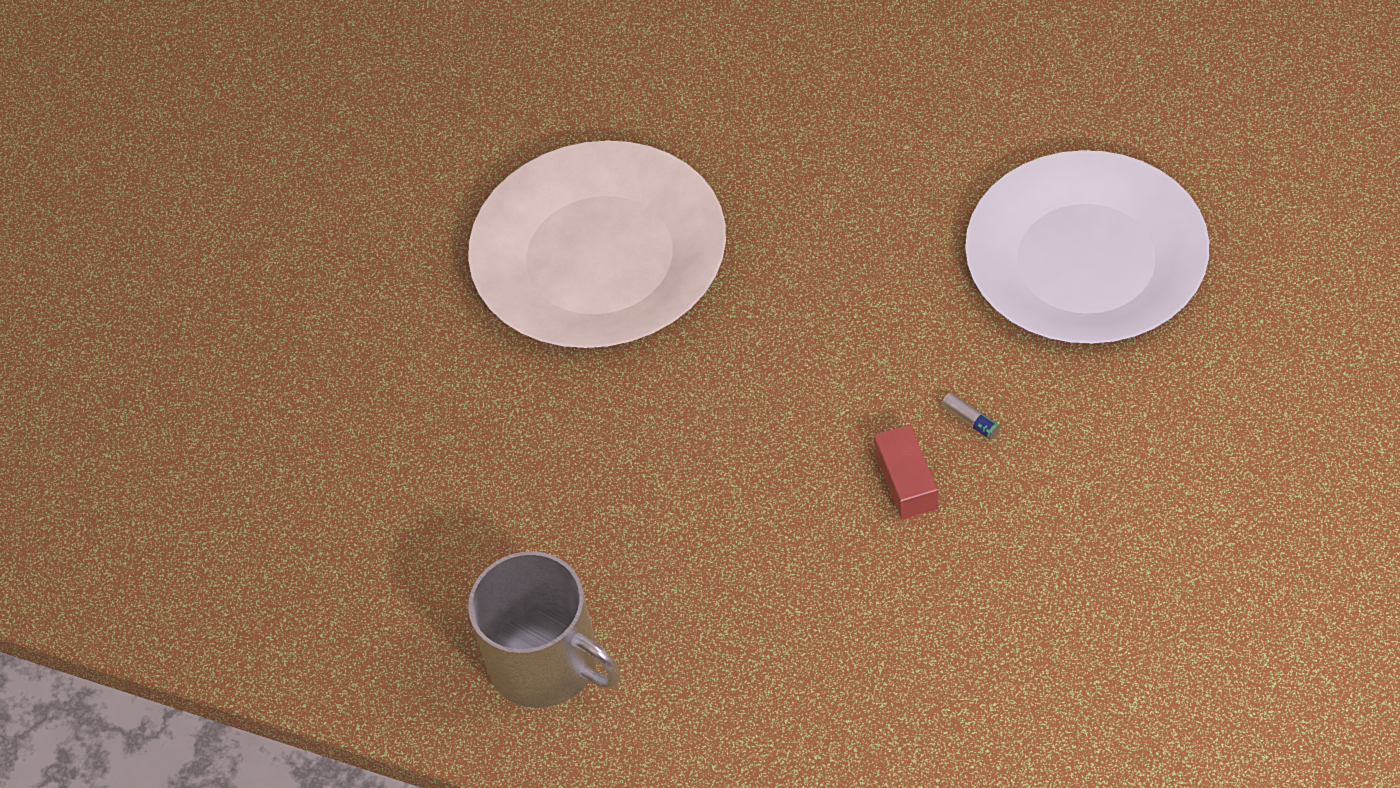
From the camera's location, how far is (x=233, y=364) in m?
2.248

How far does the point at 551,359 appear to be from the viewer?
2.221m

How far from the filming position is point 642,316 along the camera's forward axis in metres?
2.223

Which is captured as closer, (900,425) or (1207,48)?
(900,425)

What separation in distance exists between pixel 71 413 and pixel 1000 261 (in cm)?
78.6

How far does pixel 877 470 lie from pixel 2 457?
2.377 ft

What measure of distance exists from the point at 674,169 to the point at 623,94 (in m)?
0.116

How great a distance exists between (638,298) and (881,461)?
268 millimetres

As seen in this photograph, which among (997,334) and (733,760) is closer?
(733,760)

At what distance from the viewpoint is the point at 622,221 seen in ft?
7.514

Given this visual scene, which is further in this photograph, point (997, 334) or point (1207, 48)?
point (1207, 48)

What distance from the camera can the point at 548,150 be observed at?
7.701 ft

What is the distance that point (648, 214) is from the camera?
2.292 meters

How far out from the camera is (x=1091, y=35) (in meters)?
2.365

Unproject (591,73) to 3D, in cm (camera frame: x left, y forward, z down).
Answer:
(9.7, 239.3, -28.7)

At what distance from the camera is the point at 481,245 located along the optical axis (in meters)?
2.271

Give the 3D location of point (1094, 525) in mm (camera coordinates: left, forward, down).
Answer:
(-308, 2085, 103)
